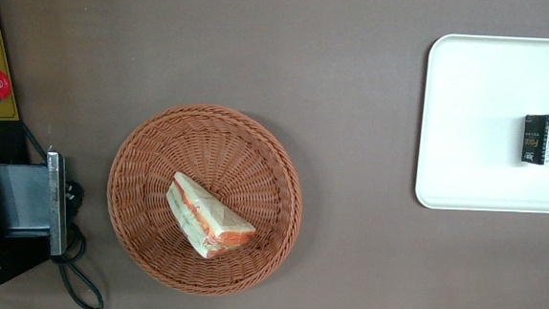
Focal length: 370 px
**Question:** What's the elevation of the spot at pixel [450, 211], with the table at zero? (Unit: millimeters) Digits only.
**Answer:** 0

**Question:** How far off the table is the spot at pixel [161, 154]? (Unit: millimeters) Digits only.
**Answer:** 16

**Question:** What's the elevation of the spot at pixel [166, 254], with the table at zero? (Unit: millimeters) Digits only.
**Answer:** 24

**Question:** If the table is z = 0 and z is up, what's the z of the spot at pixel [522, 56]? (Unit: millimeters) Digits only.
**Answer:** 0

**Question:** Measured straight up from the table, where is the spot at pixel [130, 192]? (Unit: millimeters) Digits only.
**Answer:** 32

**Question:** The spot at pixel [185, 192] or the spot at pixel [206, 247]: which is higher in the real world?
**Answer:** spot at pixel [206, 247]

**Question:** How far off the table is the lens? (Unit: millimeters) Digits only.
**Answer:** 595

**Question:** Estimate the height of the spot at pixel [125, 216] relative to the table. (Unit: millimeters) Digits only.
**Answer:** 45

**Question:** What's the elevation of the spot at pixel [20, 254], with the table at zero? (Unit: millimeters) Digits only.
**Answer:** 83

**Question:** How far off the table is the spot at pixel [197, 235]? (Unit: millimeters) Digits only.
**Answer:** 111

